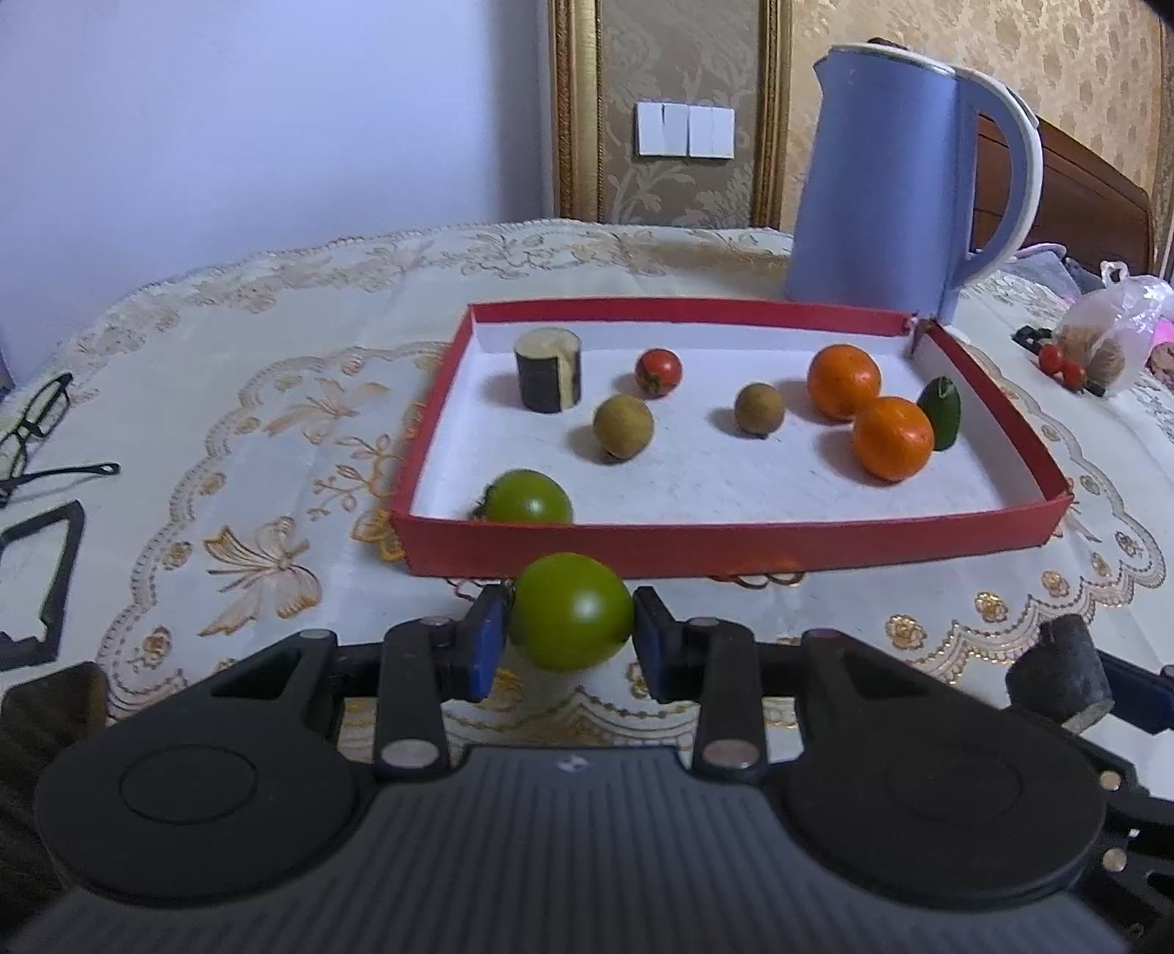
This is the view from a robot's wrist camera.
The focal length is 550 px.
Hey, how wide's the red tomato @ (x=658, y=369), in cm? Approx. 2.7cm
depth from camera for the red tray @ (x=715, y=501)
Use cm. Approx. 23.9cm
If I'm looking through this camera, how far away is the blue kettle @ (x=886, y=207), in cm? Approx. 31.5cm
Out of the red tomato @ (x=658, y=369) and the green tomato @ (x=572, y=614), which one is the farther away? The red tomato
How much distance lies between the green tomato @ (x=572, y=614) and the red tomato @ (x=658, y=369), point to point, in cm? Approx. 18.4cm
